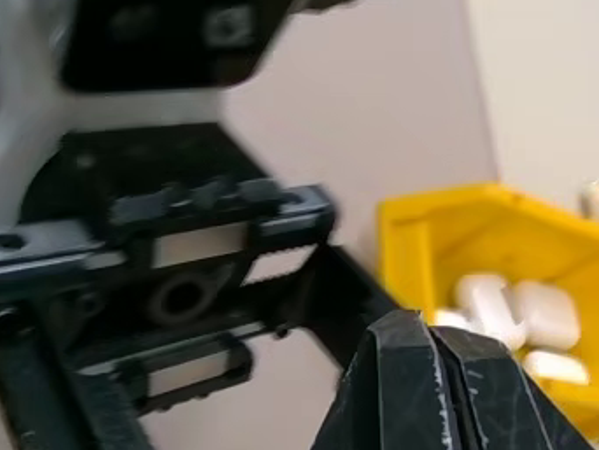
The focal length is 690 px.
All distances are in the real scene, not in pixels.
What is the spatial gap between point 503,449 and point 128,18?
99 millimetres

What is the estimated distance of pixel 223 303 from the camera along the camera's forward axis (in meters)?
0.160

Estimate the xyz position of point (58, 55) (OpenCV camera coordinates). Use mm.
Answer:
(-42, -30, 131)

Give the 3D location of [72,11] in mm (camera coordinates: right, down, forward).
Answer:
(-37, -35, 123)

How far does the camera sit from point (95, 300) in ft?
0.437

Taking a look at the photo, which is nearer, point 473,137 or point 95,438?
point 95,438

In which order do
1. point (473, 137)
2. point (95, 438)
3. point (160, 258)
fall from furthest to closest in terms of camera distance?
point (473, 137) → point (160, 258) → point (95, 438)

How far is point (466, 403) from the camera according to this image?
0.225 feet

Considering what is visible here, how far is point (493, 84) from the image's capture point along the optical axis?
54.5 centimetres

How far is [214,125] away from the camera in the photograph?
160 mm

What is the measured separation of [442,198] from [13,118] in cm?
25.2

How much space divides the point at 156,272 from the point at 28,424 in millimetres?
36

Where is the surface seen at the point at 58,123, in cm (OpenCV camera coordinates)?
(-4.6, -1.9, 14.4)

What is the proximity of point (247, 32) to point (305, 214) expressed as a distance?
0.038 meters

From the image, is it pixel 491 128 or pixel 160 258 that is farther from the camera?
pixel 491 128

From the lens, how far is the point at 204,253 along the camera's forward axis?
0.140 m

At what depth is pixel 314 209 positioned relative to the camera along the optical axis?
151 mm

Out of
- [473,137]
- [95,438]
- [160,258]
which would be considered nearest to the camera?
[95,438]

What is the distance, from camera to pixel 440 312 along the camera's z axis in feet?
1.223

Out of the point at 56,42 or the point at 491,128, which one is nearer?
the point at 56,42

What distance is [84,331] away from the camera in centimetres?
14.0

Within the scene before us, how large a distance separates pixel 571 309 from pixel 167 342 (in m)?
0.344

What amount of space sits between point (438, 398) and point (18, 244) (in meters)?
0.091
